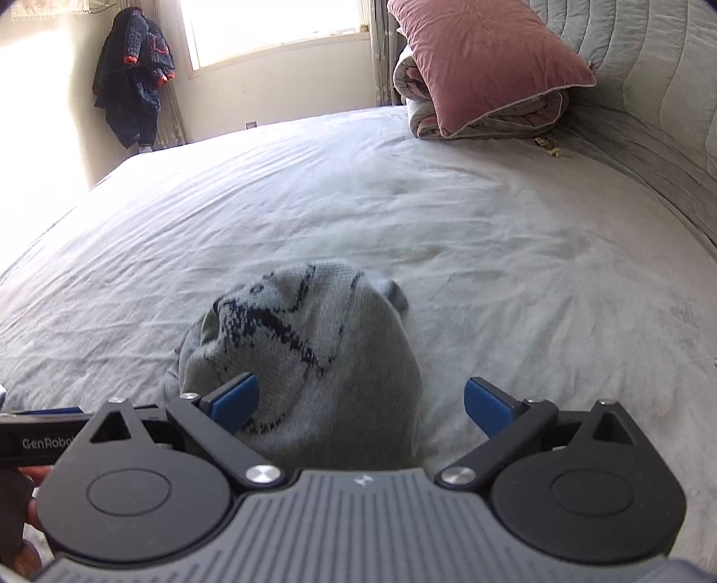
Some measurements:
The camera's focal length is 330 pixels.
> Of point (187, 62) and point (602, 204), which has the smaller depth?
Point (602, 204)
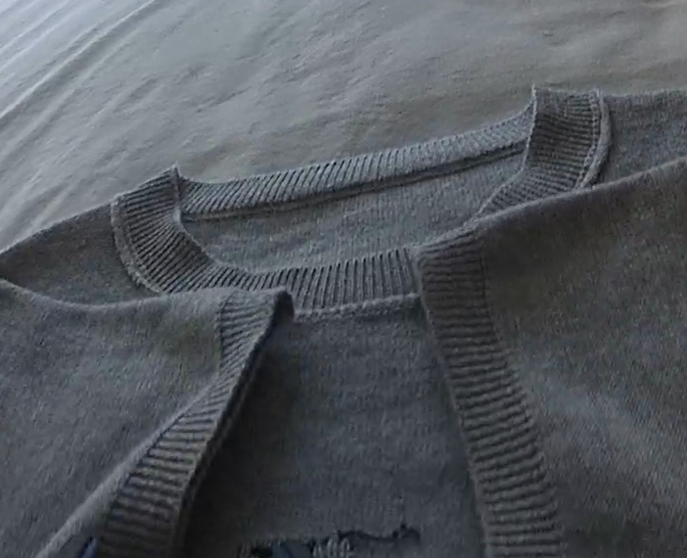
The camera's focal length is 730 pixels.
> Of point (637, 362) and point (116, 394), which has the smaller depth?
Point (637, 362)
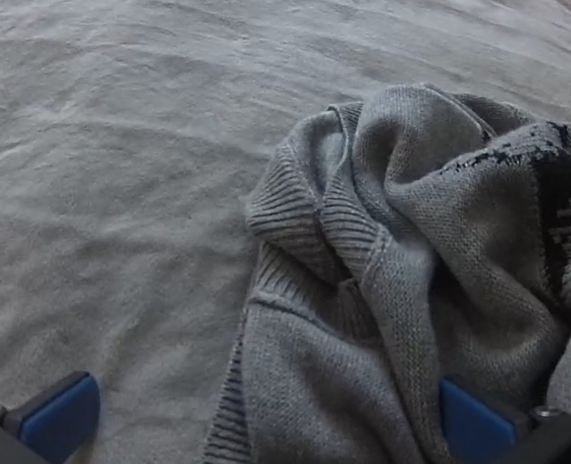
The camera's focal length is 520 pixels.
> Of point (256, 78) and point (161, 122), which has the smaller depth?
Point (161, 122)
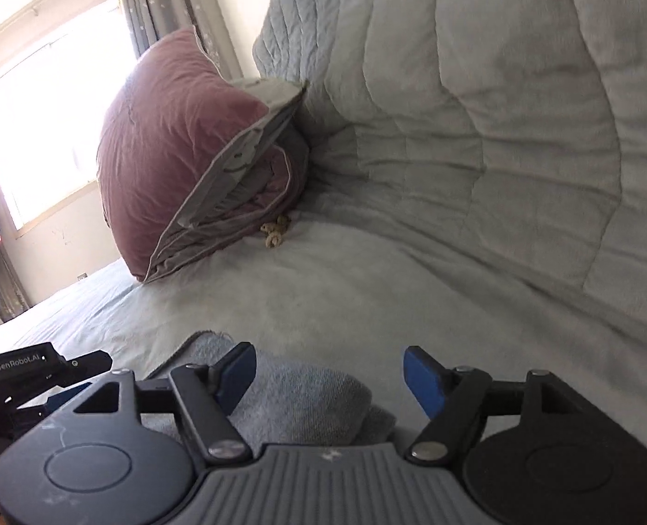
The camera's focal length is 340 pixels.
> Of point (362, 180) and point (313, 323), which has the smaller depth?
Point (313, 323)
